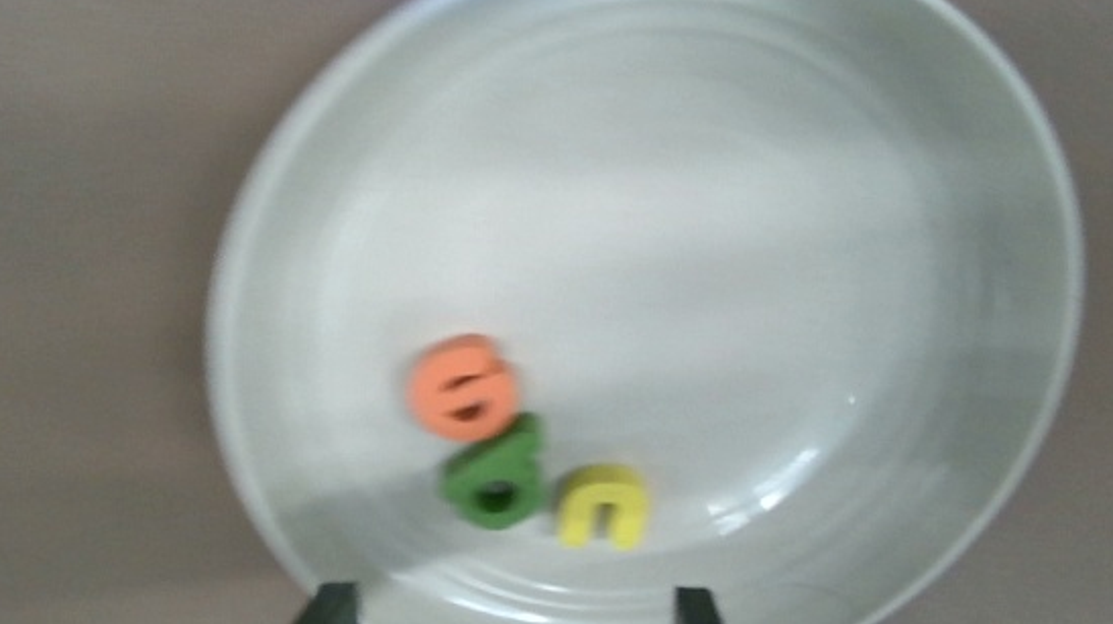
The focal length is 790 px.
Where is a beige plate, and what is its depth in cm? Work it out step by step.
Location: (934, 155)
Edge pixels: (213, 418), (1074, 203)
Span in the image = √((1074 − 213)² + (418 − 203)²) = 887 px
Real span ≈ 19.5 cm
Depth = focal length × real span ÷ span in the image = 790 × 19.5 ÷ 887 = 17.4 cm
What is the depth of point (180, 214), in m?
0.18
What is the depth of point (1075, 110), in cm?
19.2
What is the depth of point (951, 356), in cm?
20.5
